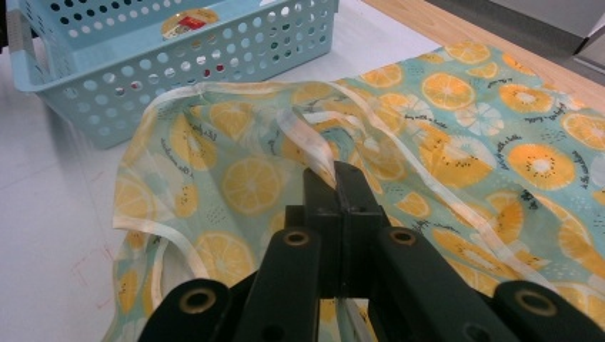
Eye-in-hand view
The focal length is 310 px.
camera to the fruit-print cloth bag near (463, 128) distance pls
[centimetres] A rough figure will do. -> 29 centimetres
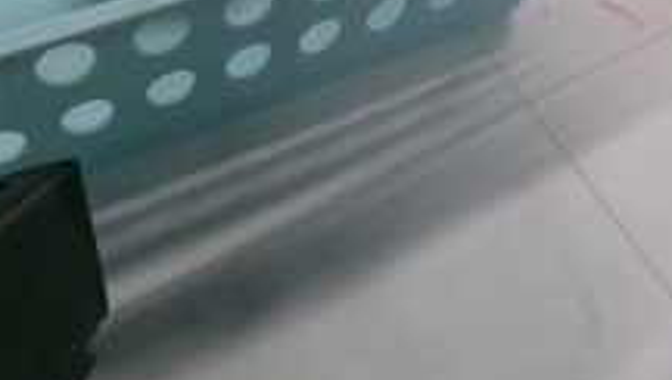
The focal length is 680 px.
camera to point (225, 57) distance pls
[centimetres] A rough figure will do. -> 12 centimetres
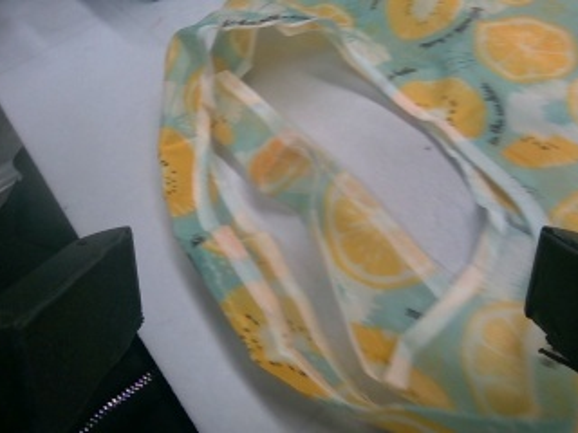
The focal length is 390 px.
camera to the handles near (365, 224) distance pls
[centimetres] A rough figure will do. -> 16 centimetres
